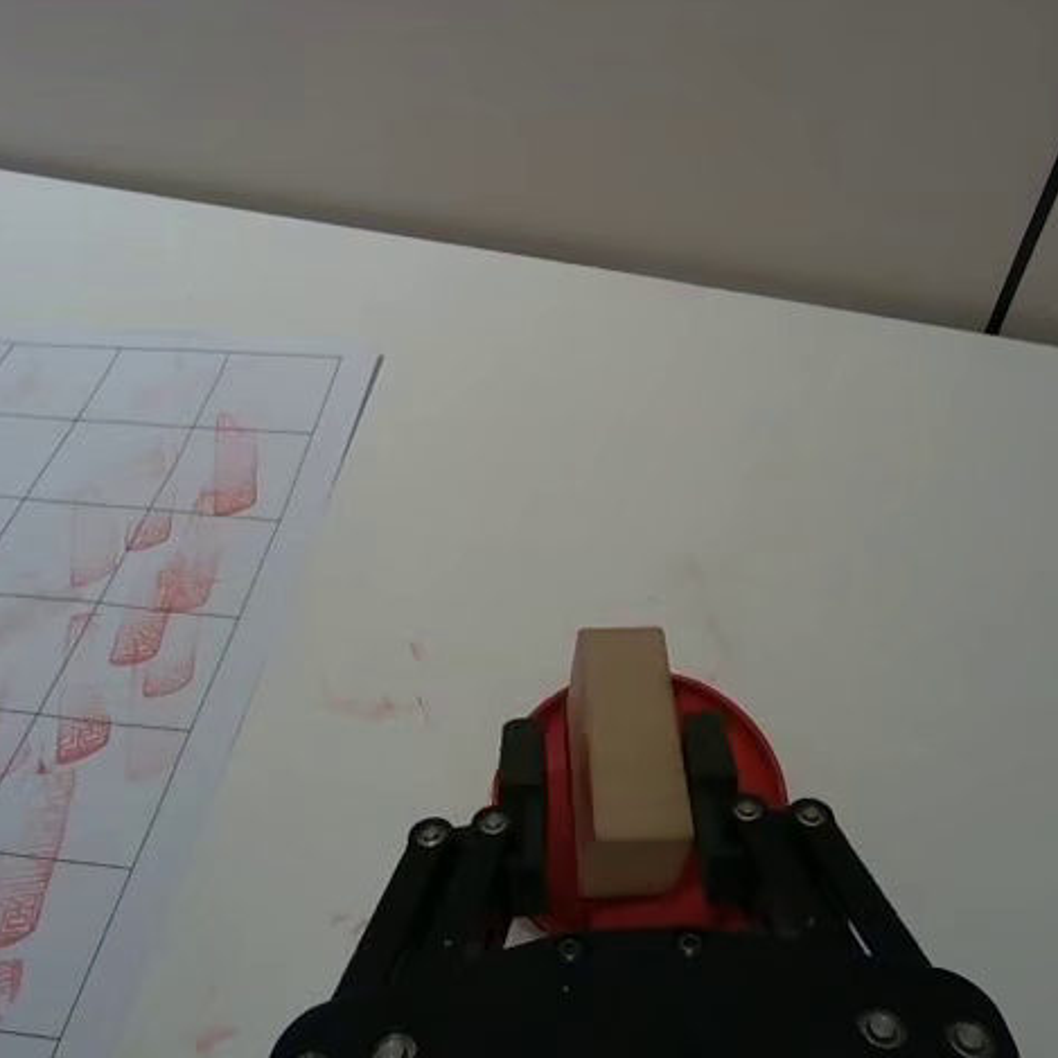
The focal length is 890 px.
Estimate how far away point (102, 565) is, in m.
0.240
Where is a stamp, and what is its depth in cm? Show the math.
Position in the image: (621, 754)
Edge pixels: (620, 629), (639, 896)
Span in pixels = √((639 − 620)² + (896 − 629)²) = 268 px
Actual span ≈ 4.8 cm
Depth = focal length × actual span ÷ span in pixels = 890 × 4.8 ÷ 268 = 15.9 cm
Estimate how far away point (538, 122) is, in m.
0.296
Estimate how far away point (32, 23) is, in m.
0.308
